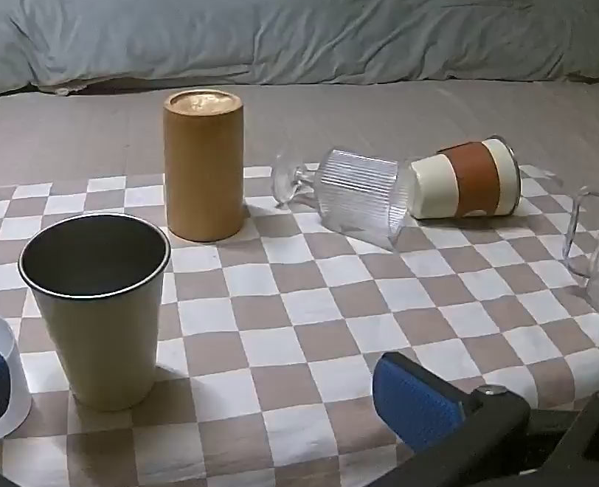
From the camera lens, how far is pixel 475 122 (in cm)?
99.7

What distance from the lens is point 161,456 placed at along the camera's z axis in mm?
289

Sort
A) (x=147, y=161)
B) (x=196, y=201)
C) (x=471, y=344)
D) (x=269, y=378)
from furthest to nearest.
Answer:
(x=147, y=161) → (x=196, y=201) → (x=471, y=344) → (x=269, y=378)

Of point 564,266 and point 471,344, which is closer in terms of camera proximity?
point 471,344

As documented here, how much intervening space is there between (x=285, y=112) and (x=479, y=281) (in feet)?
2.004

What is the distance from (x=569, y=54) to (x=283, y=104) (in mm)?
819

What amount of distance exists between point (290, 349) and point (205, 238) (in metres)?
0.147

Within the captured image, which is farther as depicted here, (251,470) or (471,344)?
(471,344)

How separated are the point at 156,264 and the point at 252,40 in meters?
0.873

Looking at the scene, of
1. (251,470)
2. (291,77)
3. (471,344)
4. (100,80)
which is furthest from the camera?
(291,77)

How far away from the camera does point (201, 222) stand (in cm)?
46.5

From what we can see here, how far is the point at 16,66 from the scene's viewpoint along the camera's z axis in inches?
36.05

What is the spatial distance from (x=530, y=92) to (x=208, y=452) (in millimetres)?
1172

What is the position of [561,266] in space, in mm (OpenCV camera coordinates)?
(251, 23, 480)

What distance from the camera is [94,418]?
303 mm

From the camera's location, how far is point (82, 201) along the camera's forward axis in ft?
1.671

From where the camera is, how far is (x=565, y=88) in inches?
48.82

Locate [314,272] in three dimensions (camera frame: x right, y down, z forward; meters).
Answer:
(0.013, 0.024, 0.448)

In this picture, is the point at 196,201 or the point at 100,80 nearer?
the point at 196,201

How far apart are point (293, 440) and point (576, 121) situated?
1.027 metres

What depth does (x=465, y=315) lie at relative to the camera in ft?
1.366

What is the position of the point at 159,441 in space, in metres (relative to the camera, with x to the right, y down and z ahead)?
(-0.077, 0.115, 0.296)

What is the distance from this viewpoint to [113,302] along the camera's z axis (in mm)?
255
